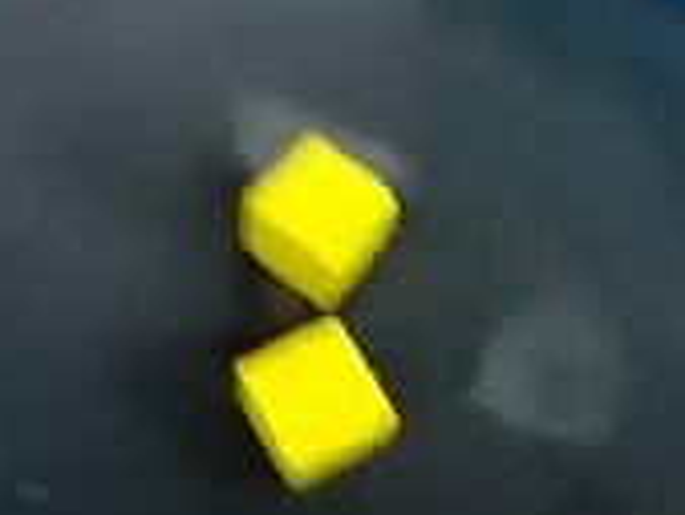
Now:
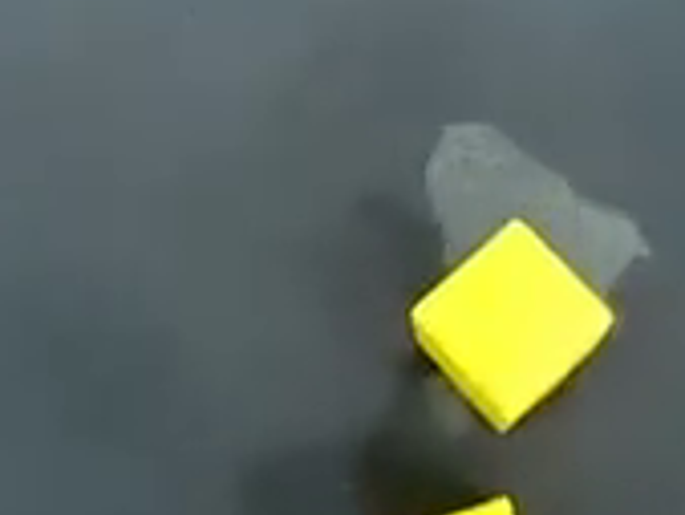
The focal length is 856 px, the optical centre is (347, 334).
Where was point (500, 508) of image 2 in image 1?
[344, 337]
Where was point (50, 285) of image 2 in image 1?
out of view
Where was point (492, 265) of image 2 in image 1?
[307, 177]
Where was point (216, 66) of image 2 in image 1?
[69, 83]
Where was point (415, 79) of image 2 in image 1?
[223, 78]
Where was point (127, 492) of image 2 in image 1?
[39, 407]
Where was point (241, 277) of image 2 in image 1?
[109, 231]
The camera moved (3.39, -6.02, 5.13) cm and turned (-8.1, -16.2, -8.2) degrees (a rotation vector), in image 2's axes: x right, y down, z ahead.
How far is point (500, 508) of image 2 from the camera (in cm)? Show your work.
Same point in image 1: (344, 337)
Lens distortion: small
Without the rotation = (344, 337) rotated by (8.1, 16.2, 8.2) degrees = (602, 230)
Parallax in y = 230 - 508 = -278 px
Pixels from centre = 230 - 334 = -104 px
Depth = (focal length × move down - pixels from centre × move ahead) / parallax = (856 × (-6.02) - (-104) × 5.13) / (-278) = (-5153.12 - (-533.52)) / (-278) = -4619.6 / (-278) = 16.6 cm
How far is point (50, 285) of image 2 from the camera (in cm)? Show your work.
Same point in image 1: out of view, so can't triangulate
Estimated depth ≈ 21.5 cm
